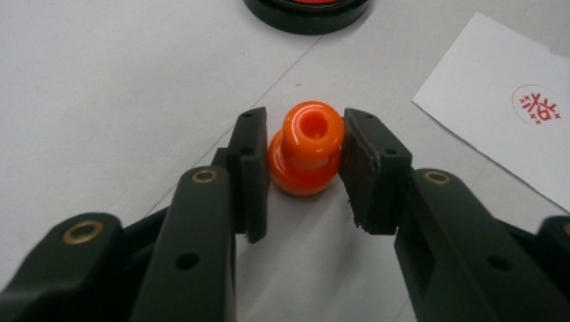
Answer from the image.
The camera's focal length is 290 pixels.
Operator: Find the upright orange stamp. Give the pixel, then the depth in cm. Answer 'skip' if you can't see it.
Robot: (305, 149), 8.7 cm
Operator: How much distance lies between pixel (549, 61) and pixel (563, 129), point to point? Measure in cm.
Robot: about 3.7 cm
